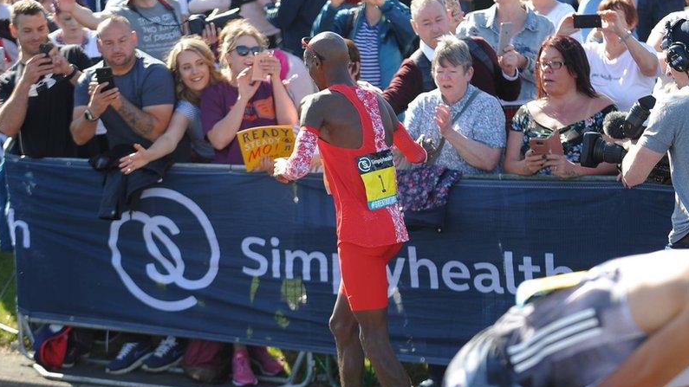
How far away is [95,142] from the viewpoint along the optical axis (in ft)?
56.4

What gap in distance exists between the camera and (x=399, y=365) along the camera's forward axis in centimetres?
1307

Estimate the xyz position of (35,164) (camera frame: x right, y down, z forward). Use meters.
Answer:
(-2.17, -0.21, 16.85)

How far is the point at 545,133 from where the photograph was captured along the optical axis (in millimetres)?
14471

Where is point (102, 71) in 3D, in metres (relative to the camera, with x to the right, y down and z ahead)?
(-1.58, -0.80, 15.65)

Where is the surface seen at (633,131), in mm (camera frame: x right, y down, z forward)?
(1545, -333, 12791)

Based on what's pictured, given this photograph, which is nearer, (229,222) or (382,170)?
(382,170)

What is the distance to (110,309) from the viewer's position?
54.4 feet

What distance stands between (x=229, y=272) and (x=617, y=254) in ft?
10.4

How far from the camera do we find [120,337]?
56.3 ft

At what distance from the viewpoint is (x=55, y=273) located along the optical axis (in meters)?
16.9

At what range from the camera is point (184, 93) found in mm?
16374

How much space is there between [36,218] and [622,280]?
917 cm

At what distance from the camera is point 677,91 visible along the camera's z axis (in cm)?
1213

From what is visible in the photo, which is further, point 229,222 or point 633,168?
point 229,222

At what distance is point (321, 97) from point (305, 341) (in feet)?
9.68

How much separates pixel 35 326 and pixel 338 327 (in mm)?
4695

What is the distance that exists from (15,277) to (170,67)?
10.6ft

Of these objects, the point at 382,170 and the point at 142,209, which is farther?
the point at 142,209

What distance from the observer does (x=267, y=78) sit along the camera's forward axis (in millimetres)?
15911

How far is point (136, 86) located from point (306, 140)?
3.56 meters
